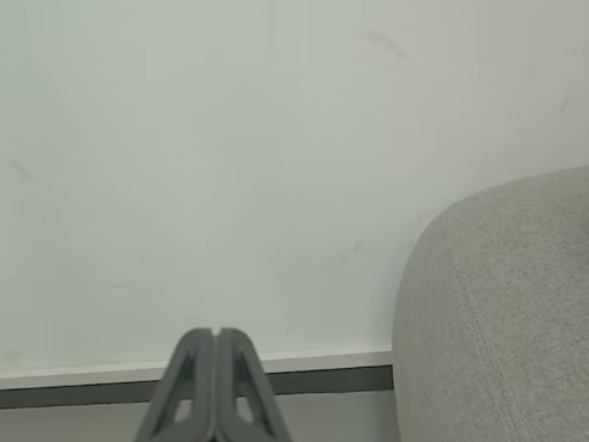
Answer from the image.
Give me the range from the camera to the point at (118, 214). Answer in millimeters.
It's roughly 689 millimeters from the lens.
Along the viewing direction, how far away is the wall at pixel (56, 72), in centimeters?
About 62.2 centimeters.
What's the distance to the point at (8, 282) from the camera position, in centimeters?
The depth is 73.7 centimeters.
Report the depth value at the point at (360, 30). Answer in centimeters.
It's 59.7 centimeters away.
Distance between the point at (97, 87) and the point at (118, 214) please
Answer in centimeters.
Approximately 14.8 centimeters.
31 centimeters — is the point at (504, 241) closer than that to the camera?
No
